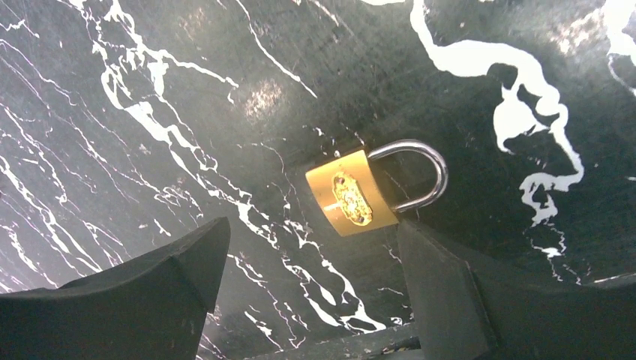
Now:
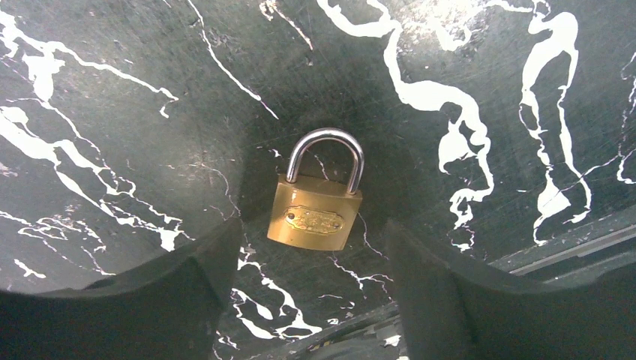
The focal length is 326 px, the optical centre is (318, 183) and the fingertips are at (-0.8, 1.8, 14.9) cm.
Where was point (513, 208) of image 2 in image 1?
[625, 203]
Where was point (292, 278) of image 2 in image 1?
[349, 264]
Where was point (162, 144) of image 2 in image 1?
[231, 126]
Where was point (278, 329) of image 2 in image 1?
[342, 317]
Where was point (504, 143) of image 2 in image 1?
[591, 111]
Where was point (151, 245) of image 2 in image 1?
[232, 216]
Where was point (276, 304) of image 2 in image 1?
[337, 289]
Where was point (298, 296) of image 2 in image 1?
[358, 285]
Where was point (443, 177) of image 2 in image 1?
[505, 157]
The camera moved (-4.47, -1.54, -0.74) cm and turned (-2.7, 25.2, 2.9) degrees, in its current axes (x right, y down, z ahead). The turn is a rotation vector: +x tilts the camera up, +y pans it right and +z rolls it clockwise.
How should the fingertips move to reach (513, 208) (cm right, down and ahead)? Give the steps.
In image 1: (625, 203)
Lens distortion: small
Without the rotation = (625, 203) rotated by (2.7, -25.2, -2.9) degrees = (424, 176)
Parallax in x = 424 - 513 = -89 px
Pixels from centre = 424 - 318 = 106 px
Depth = (focal length · move right - pixels from centre · move ahead) / parallax = (326 · (-4.47) - 106 · (-0.74)) / (-89) = (-1457.22 - (-78.44)) / (-89) = -1378.78 / (-89) = 15.5 cm
Right of the camera = (x - centre x) · depth / focal length = (513 - 318) · 15.5 / 326 = 9.3 cm
Down from the camera = (y - centre y) · depth / focal length = (208 - 183) · 15.5 / 326 = 1.2 cm
From the fingertips = (right, down, depth) - fingertips = (9.3, 1.2, 15.5) - (-0.8, 1.8, 14.9) = (10.1, -0.6, 0.6) cm
Between the fingers? no
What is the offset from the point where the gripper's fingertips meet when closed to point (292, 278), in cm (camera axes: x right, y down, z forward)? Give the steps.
In image 1: (349, 264)
Lens distortion: small
Without the rotation = (349, 264) rotated by (2.7, -25.2, -2.9) degrees = (205, 254)
Parallax in x = 205 - 292 = -87 px
Pixels from centre = 205 - 318 = -113 px
Depth = (focal length · move right - pixels from centre · move ahead) / parallax = (326 · (-4.47) - (-113) · (-0.74)) / (-87) = (-1457.22 - 83.62) / (-87) = -1540.84 / (-87) = 17.7 cm
Right of the camera = (x - centre x) · depth / focal length = (292 - 318) · 17.7 / 326 = -1.4 cm
Down from the camera = (y - centre y) · depth / focal length = (278 - 183) · 17.7 / 326 = 5.2 cm
From the fingertips = (right, down, depth) - fingertips = (-1.4, 5.2, 17.7) - (-0.8, 1.8, 14.9) = (-0.6, 3.4, 2.8) cm
Between the fingers? no
